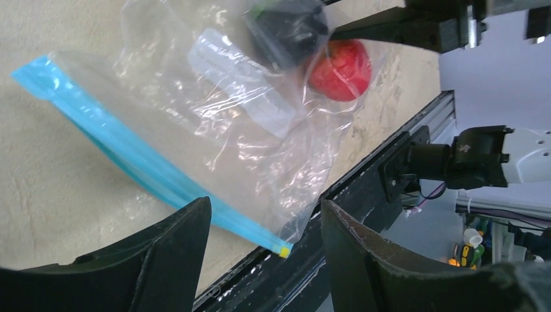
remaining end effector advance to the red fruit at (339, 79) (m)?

Looks like 0.168 meters.

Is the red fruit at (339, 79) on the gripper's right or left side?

Right, no doubt.

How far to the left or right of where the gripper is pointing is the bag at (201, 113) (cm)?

Looks like 5.7 centimeters to the left.

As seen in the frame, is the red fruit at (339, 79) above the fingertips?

Yes.

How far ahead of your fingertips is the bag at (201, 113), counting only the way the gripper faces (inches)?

Around 3.9 inches to go.

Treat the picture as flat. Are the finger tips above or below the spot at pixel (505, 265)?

In the picture, the finger tips are above the spot at pixel (505, 265).

